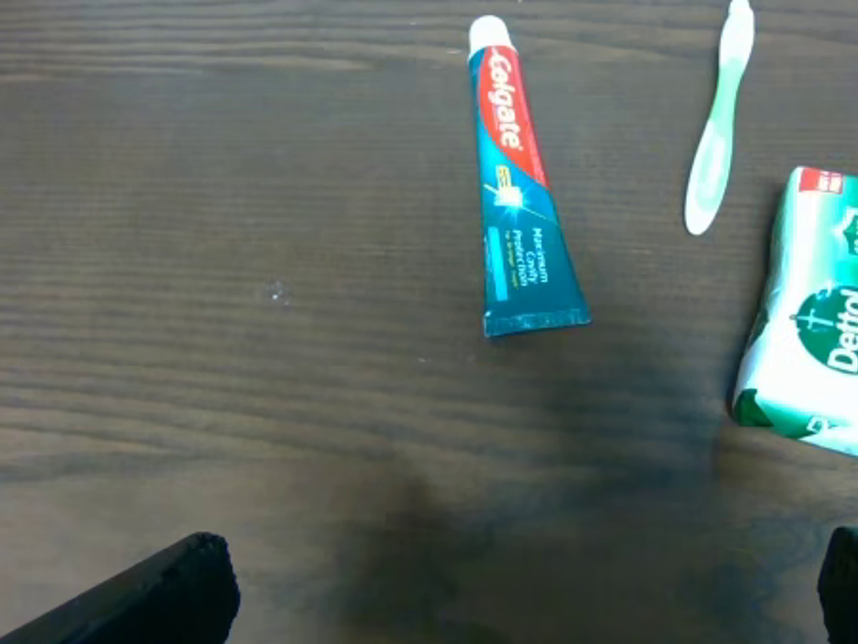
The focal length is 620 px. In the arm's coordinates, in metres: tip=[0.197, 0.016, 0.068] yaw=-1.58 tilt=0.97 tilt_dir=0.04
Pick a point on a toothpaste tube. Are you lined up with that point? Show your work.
Toothpaste tube: at (534, 298)
Where the gripper would land if lowered vertically: (527, 617)
Gap right in the image ≈ 0.004 m
Gap up in the image ≈ 0.095 m
Image right, in the arm's axes = (cos(yaw), sin(yaw)) = (cos(-1.58), sin(-1.58)) = (-0.009, -1.000)
Image up, in the arm's axes = (-sin(yaw), cos(yaw)) = (1.000, -0.009)
Move = gap right · image right + gap up · image up = 0.004 · (-0.009, -1.000) + 0.095 · (1.000, -0.009) = (0.095, -0.005) m
Target = tip + move = (0.197, 0.016) + (0.095, -0.005) = (0.292, 0.011) m
Distance to move = √(0.095² + (-0.005)²) = 0.095 m
Lined up (within 0.02 m)? 0.095 ≥ 0.02, so no
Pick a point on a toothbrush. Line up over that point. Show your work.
Toothbrush: at (712, 161)
Where the gripper would land if lowered vertically: (527, 617)
Gap right in the image ≈ 0.070 m
Gap up in the image ≈ 0.154 m
Image right, in the arm's axes = (cos(yaw), sin(yaw)) = (cos(-1.58), sin(-1.58)) = (-0.009, -1.000)
Image up, in the arm's axes = (-sin(yaw), cos(yaw)) = (1.000, -0.009)
Move = gap right · image right + gap up · image up = 0.070 · (-0.009, -1.000) + 0.154 · (1.000, -0.009) = (0.153, -0.071) m
Target = tip + move = (0.197, 0.016) + (0.153, -0.071) = (0.350, -0.055) m
Distance to move = √(0.153² + (-0.071)²) = 0.169 m
Lined up before moving (within 0.02 m)? 0.169 ≥ 0.02, so no
